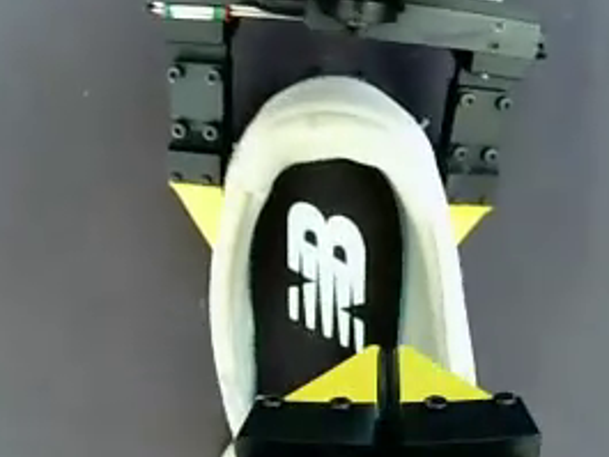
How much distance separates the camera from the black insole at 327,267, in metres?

0.188 metres

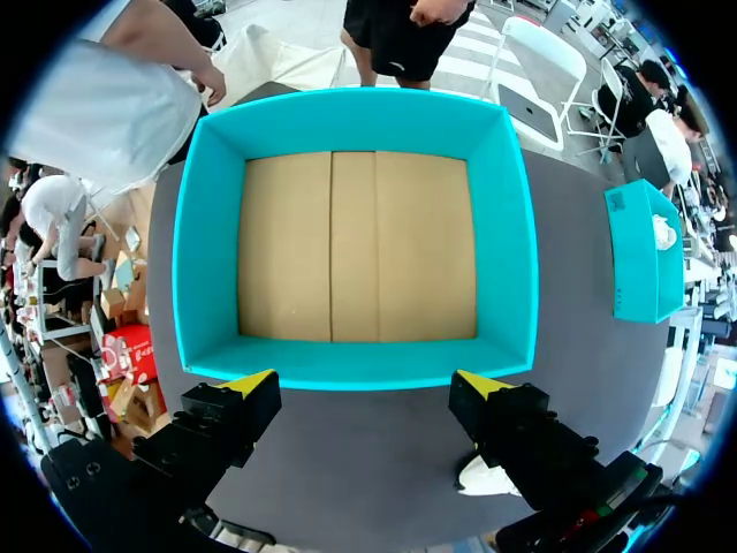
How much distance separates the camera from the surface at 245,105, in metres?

0.198 metres

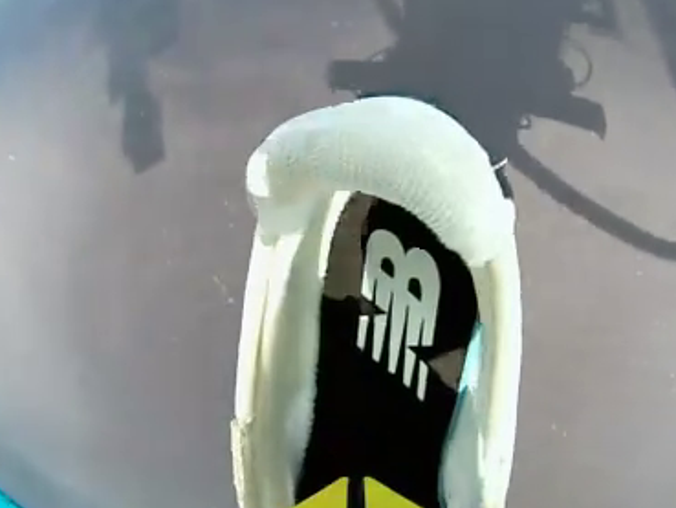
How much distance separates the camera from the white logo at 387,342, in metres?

0.140 metres

